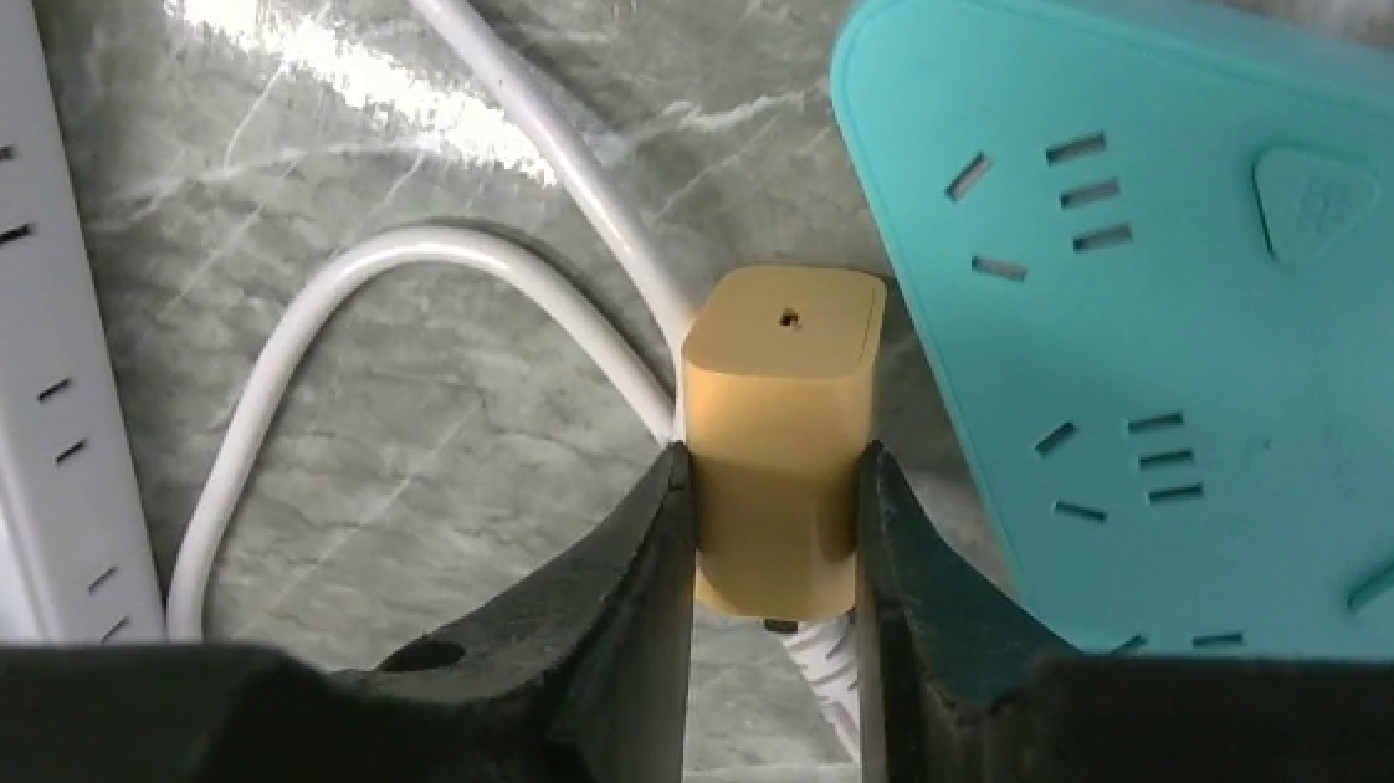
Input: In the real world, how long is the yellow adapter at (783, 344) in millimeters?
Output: 55 mm.
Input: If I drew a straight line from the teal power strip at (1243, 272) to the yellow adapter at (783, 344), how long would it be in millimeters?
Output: 62 mm.
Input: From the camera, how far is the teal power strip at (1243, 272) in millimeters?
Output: 125 mm.
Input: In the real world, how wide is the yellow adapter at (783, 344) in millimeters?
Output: 25 mm.
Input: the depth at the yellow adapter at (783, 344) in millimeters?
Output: 139 mm.
